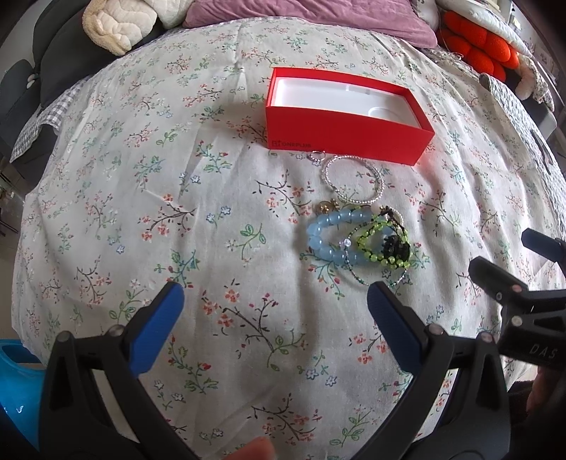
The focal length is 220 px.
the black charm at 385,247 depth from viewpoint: 6 inches
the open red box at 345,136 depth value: 8 inches
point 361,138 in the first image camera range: 8 inches
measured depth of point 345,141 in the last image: 8 inches
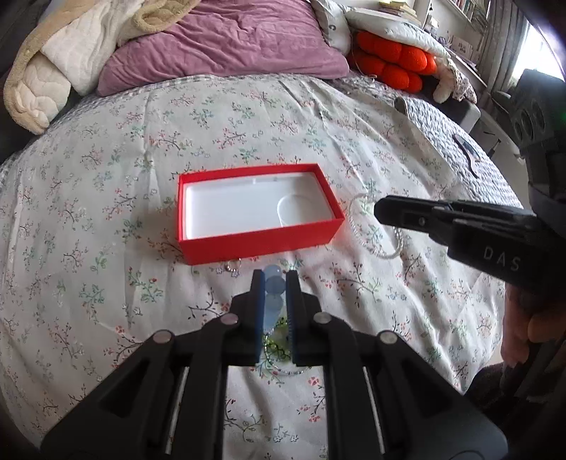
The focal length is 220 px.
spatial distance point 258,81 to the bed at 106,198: 17 inches
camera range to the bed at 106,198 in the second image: 10 inches
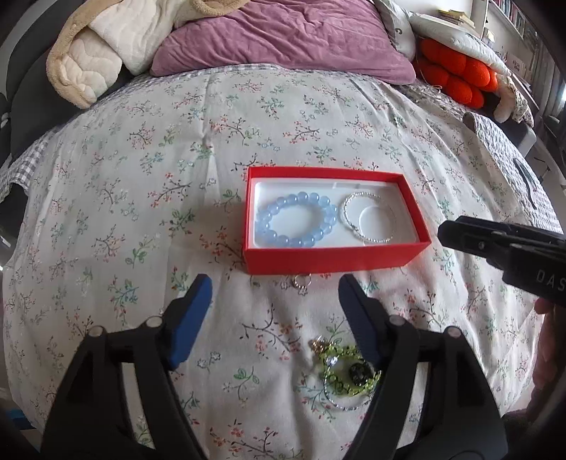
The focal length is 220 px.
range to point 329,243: 8 inches
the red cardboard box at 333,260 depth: 7 inches
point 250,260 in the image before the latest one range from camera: 10 inches
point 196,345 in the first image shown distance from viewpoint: 5 inches
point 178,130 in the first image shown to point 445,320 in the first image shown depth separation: 4 inches
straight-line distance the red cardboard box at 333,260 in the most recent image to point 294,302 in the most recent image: 2 inches
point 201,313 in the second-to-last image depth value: 8 inches
